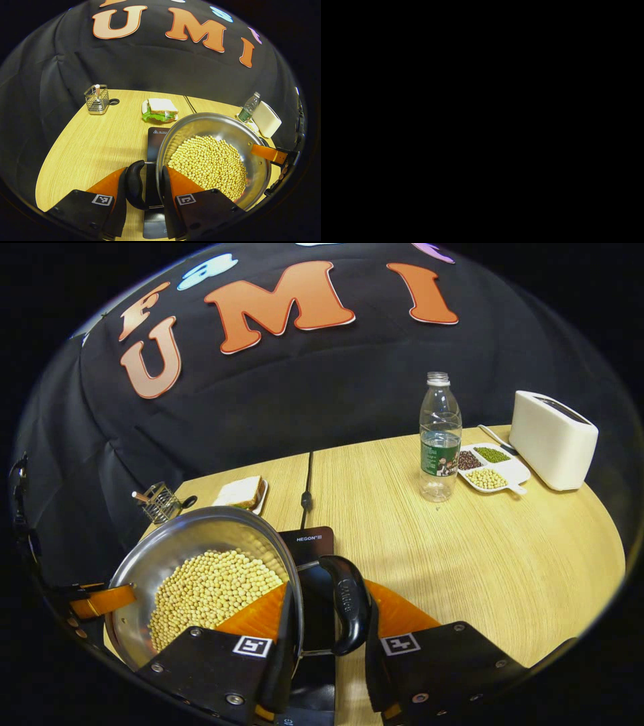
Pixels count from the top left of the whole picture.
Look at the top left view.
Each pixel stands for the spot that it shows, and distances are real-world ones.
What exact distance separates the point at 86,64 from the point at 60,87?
262mm

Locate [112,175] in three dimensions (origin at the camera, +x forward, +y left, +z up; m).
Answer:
(0.111, 0.058, -0.080)

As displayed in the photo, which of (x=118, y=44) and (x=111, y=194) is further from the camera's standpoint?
(x=118, y=44)

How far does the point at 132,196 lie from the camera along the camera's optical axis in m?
0.09

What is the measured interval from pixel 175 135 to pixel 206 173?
12.4cm

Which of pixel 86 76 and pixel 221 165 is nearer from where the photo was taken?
pixel 221 165

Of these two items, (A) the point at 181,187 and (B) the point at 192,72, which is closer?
(A) the point at 181,187

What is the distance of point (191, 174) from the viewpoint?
0.627 ft

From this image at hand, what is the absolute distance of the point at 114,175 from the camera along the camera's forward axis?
0.365ft

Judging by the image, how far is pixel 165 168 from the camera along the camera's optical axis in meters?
0.14

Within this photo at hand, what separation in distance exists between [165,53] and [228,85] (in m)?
0.40

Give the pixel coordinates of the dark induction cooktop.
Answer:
[154, 133]

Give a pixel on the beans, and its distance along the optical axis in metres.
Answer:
(208, 164), 0.213 metres

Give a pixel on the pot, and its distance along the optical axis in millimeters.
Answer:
(213, 150), 246 millimeters

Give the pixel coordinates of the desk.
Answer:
(89,147)

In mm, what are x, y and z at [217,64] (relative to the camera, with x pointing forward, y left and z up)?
(435, -320, 328)

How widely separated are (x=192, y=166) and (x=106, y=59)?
25.43 inches

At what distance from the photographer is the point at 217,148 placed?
251mm

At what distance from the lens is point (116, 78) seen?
0.53 meters

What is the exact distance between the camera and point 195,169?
20.0 centimetres

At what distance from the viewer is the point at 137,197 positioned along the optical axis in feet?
0.30
